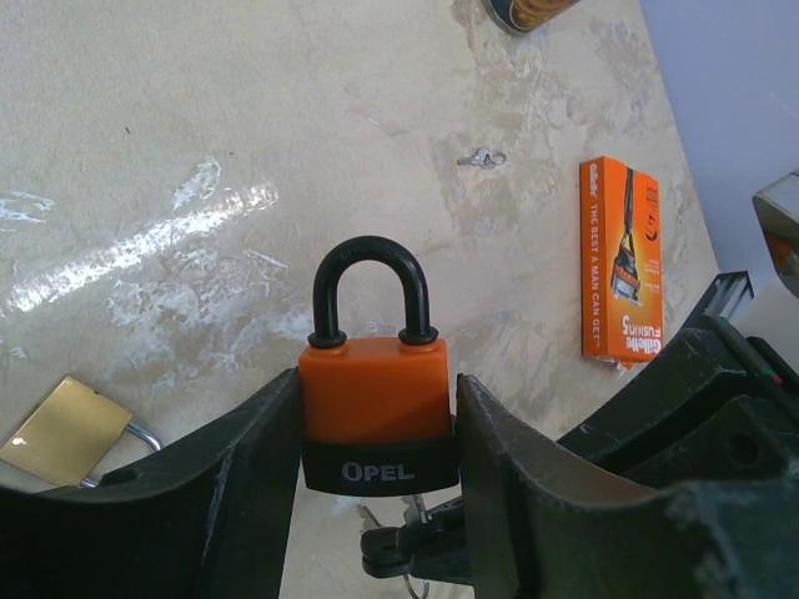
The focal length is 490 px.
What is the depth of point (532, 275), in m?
0.389
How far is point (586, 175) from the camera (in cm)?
43.4
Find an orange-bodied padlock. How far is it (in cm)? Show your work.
Position in the image: (375, 399)
Endpoints: (362, 237), (382, 496)
Span in pixels = √((382 − 362)² + (496 − 237)²) = 260 px
Actual span ≈ 7.1 cm
Distance = focal length × actual span / span in pixels = 490 × 7.1 / 260 = 13.4 cm
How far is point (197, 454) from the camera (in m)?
0.084
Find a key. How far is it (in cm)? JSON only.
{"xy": [415, 512], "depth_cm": 17.5}
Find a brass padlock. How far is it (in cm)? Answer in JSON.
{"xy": [68, 431], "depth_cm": 19.0}
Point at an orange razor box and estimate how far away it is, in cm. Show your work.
Position in the image: (621, 275)
Endpoints: (620, 161), (624, 364)
Span in pixels = √((624 − 620)² + (364 − 161)²) = 203 px
Actual span ≈ 18.3 cm
Distance = focal length × actual span / span in pixels = 490 × 18.3 / 203 = 44.2 cm
